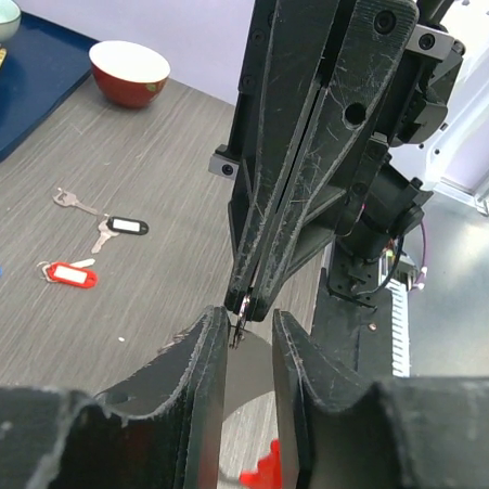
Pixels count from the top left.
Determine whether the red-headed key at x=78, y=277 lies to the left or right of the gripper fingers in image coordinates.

Left

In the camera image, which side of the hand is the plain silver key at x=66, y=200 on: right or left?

Left

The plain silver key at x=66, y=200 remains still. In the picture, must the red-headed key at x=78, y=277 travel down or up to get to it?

Up

